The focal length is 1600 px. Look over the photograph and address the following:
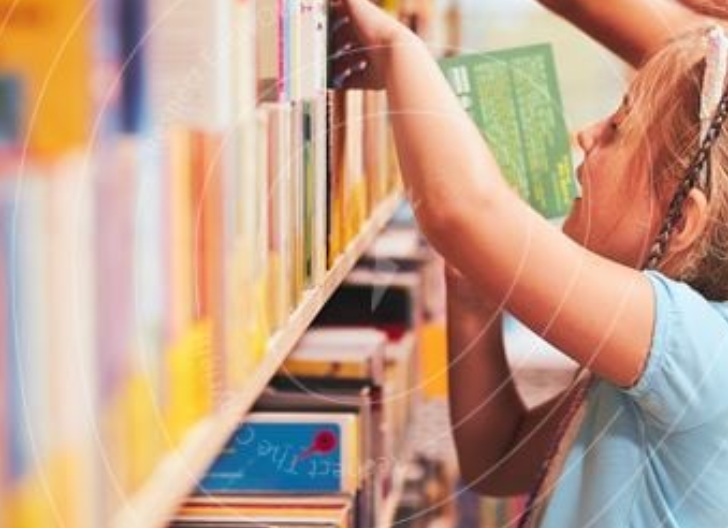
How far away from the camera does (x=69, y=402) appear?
0.86 m

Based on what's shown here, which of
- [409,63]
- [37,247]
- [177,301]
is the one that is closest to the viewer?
[37,247]

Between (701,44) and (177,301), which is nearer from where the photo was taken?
(177,301)

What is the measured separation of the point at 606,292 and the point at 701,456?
18 centimetres

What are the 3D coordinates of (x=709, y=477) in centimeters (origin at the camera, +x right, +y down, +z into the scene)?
(28, 17, 129)

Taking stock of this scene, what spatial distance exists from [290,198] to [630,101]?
0.32 metres

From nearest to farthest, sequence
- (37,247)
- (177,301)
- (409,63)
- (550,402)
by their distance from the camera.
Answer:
(37,247), (177,301), (409,63), (550,402)

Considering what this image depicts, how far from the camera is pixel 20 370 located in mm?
837

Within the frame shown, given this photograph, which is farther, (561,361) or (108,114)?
(561,361)

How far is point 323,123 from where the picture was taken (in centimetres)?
143

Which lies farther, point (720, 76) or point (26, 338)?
point (720, 76)

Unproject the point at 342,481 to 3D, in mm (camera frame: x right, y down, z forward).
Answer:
(-21, 210, 1532)

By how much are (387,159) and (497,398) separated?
15.7 inches

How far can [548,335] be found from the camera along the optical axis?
1.19 m

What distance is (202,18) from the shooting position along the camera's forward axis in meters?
1.05

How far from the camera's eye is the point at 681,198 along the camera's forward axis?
4.39 ft

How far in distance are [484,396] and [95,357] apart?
696 mm

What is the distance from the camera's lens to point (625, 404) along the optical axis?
132cm

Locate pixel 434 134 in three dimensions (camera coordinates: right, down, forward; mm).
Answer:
(53, -97, 1194)

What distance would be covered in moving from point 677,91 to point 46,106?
64 cm

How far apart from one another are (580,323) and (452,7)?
2.56 ft

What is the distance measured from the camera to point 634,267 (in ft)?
4.47
